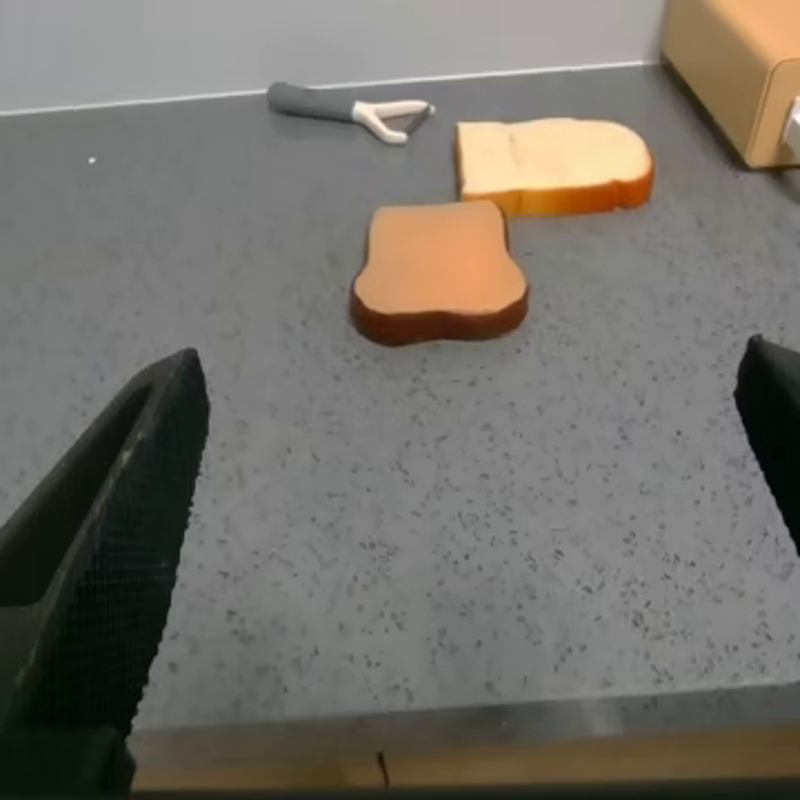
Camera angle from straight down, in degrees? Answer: 44°
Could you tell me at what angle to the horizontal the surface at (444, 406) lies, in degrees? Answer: 0°
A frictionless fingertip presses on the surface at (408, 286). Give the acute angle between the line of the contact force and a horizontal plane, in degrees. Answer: 89°
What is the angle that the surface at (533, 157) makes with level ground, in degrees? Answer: 1°
